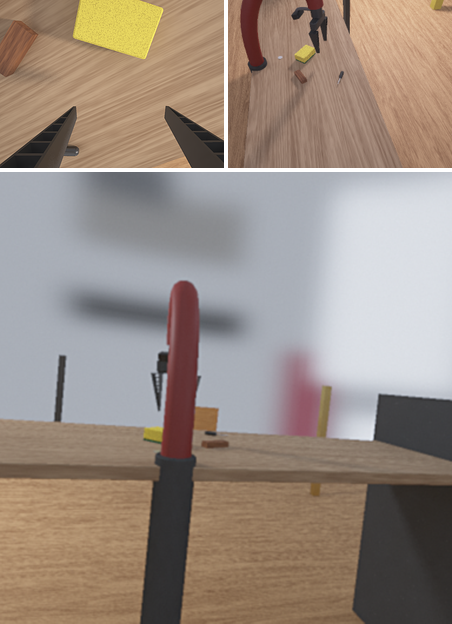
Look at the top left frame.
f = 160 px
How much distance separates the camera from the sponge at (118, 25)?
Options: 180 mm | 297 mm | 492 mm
180 mm
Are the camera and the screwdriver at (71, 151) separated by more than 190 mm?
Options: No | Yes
Yes
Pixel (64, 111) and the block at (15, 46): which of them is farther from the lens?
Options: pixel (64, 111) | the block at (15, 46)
pixel (64, 111)
